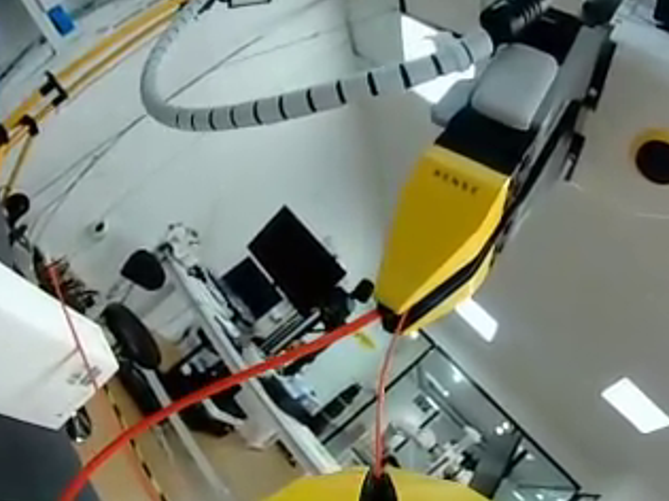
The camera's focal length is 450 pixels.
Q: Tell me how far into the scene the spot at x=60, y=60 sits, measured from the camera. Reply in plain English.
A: I'd estimate 4.9 feet.
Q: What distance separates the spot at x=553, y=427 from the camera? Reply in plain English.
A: Approximately 14.4 feet.
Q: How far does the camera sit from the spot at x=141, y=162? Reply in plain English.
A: It's 8.6 feet away.
